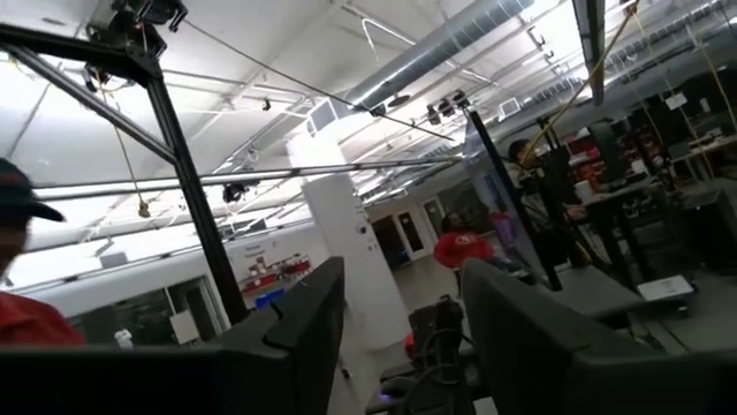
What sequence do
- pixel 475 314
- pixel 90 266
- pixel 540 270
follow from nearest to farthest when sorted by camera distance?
pixel 475 314
pixel 540 270
pixel 90 266

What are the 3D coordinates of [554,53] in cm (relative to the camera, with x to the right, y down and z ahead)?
(242.5, -202.4, 484.0)

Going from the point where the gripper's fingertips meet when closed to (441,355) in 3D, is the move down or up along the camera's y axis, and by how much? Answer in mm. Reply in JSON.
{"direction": "down", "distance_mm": 187}

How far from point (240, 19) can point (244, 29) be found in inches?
4.33

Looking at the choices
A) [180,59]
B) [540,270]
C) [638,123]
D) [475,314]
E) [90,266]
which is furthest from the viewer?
[638,123]

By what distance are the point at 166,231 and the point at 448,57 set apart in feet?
12.538

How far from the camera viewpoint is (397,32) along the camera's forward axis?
139.69 inches

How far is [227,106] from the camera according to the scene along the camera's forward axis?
3.423 metres

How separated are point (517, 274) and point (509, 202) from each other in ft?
2.131

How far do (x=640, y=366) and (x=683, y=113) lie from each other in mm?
6095

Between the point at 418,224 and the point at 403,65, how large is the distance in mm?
2211

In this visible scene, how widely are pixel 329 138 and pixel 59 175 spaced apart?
2.641m

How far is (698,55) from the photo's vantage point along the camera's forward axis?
4.481 meters

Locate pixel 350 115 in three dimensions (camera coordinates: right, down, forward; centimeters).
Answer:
(-20.0, -101.7, 409.7)

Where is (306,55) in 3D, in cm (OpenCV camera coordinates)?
(-54.5, -134.2, 327.3)

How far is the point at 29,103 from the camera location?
102.72 inches

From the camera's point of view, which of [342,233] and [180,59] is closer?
[180,59]

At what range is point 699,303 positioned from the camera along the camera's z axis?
2.625 m

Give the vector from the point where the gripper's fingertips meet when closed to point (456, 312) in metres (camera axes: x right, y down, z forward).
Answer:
(0.134, 0.154, 0.507)

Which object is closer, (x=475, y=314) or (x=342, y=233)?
(x=475, y=314)

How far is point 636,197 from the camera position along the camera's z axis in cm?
269.6

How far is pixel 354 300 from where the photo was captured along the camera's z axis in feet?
14.800

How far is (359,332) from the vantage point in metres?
4.429

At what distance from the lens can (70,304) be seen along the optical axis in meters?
3.977

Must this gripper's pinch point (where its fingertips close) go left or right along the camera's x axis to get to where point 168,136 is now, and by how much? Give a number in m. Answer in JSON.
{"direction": "left", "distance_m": 0.409}

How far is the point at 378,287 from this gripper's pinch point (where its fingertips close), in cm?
457.7

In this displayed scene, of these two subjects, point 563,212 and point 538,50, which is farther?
point 538,50
